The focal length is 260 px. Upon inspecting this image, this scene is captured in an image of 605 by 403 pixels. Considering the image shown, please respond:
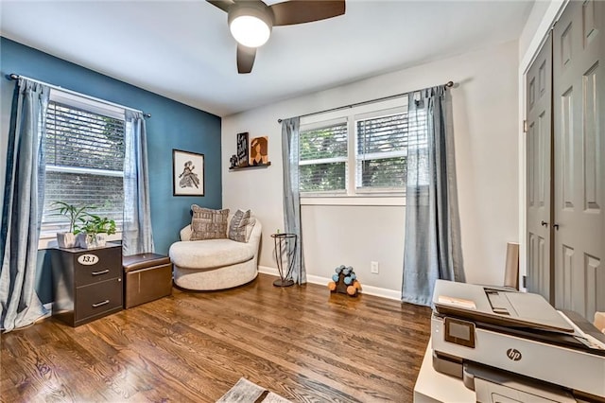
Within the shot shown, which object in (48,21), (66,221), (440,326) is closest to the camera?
(440,326)

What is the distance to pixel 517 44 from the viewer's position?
2246 mm

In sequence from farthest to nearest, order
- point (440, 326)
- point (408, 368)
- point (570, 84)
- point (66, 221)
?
point (66, 221) → point (408, 368) → point (570, 84) → point (440, 326)

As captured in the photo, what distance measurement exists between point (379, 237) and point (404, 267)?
0.40 metres

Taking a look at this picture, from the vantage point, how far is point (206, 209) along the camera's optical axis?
3.73 m

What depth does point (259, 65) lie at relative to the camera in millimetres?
2641

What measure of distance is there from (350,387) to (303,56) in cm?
266

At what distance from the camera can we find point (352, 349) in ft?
6.08

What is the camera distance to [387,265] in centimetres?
287

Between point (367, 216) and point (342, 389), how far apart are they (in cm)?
184

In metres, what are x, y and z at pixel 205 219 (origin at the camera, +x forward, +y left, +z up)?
(3.66, 1.37, -0.26)

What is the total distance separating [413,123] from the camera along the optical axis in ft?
8.51

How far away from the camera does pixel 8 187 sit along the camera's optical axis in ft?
7.06

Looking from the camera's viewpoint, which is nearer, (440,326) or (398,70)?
(440,326)

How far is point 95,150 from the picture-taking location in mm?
2818

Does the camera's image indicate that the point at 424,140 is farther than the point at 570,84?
Yes

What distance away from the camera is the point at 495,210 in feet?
7.75

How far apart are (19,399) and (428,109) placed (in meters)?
3.60

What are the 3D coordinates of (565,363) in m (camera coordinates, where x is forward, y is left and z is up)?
(0.61, -0.62, -0.38)

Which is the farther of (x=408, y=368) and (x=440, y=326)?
(x=408, y=368)

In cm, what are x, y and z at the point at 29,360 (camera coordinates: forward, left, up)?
(172, 182, -106)

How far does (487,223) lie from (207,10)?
294 cm

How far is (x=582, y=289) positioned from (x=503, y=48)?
218 cm
